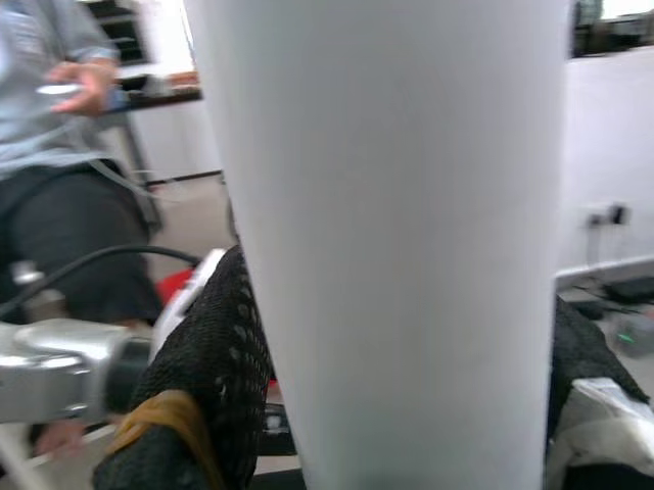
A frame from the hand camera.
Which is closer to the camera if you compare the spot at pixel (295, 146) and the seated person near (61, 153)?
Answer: The spot at pixel (295, 146).
